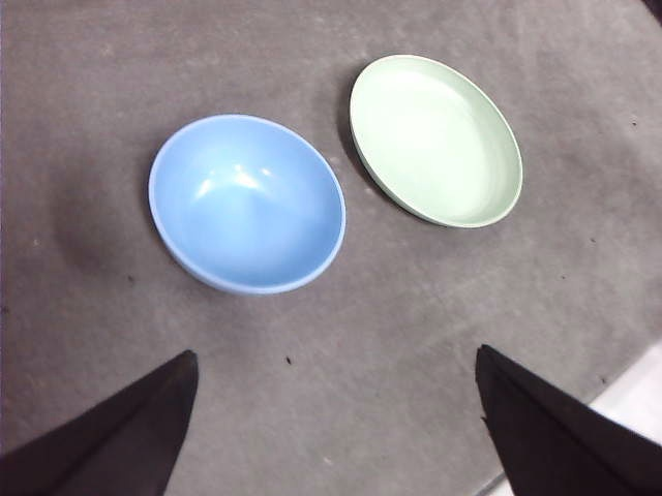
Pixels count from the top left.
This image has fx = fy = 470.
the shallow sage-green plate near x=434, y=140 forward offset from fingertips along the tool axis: 40 centimetres
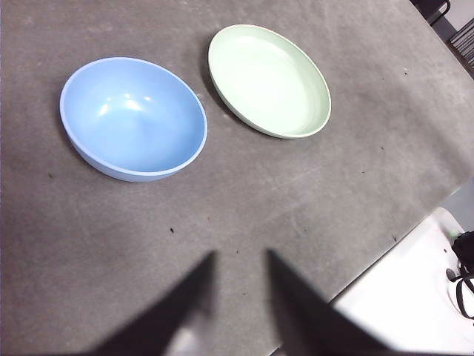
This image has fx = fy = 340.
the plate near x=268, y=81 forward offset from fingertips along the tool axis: 43 centimetres
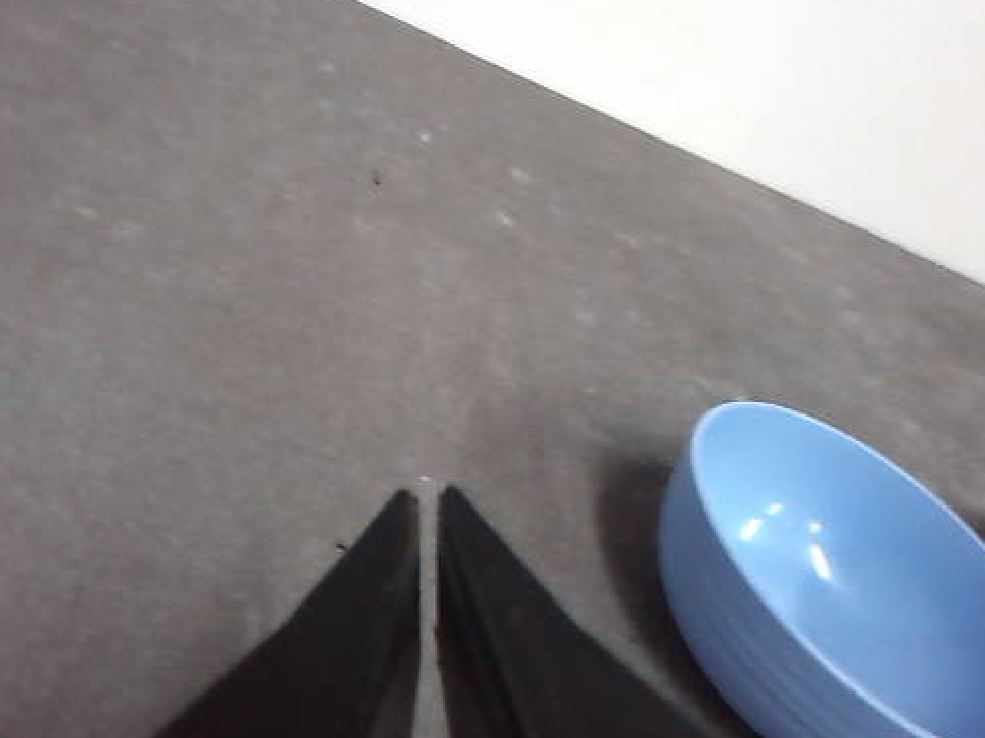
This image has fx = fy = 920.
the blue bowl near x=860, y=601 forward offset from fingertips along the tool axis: 17 centimetres
